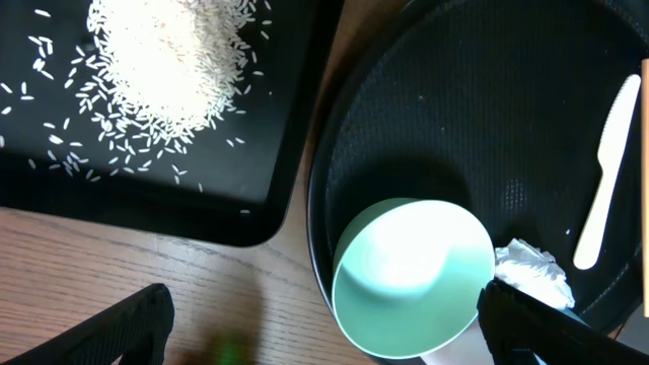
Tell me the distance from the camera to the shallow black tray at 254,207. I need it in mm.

239 millimeters.

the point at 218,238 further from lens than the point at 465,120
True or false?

False.

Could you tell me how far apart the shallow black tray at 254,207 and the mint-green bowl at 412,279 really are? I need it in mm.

144 millimeters.

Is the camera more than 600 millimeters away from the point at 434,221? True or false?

False.

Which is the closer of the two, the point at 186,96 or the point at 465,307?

The point at 186,96.

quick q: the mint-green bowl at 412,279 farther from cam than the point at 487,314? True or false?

True.

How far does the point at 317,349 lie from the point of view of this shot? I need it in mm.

287 millimeters.

